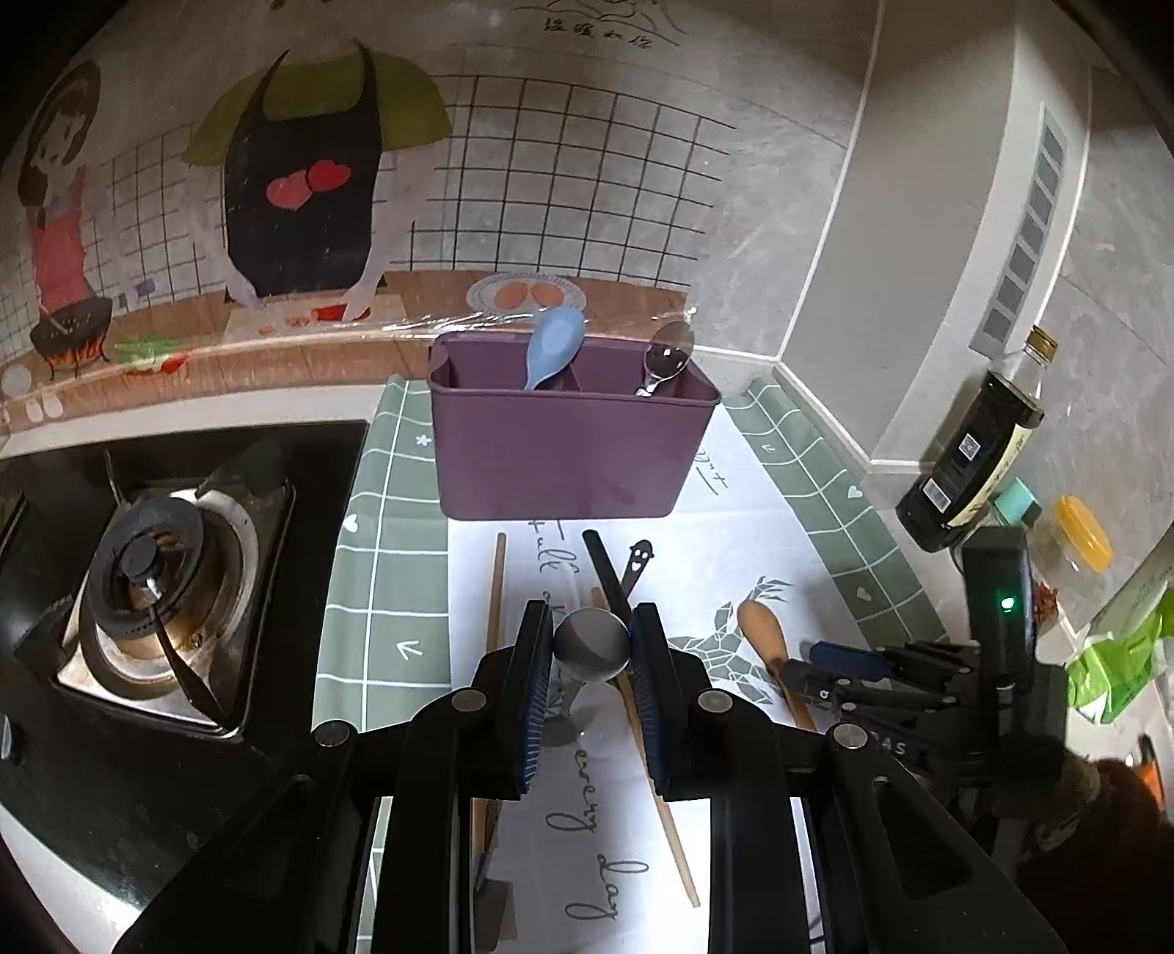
1. After mirroring the image left-to-right, would the dark sauce bottle at (x=975, y=456) sit to the left or right of the metal spoon at (x=663, y=358)?
Left.
2. If the camera had to face away from the dark sauce bottle at (x=975, y=456), which way would it rotate, right or left?
Left.
3. In top-left-origin pixel coordinates, is the y of the steel spoon at (x=592, y=648) minus the y of the dark sauce bottle at (x=975, y=456) positive or negative?
Positive.
4. Suppose a radar at the camera lens pinged once. Would the echo off the metal spoon at (x=663, y=358) arrive after the echo off the steel spoon at (x=592, y=648)?
Yes.
5. Assuming the dark sauce bottle at (x=975, y=456) and the steel spoon at (x=592, y=648) were identical in real size, which would cover fewer pixels, the dark sauce bottle at (x=975, y=456) or the steel spoon at (x=592, y=648)?
The dark sauce bottle.
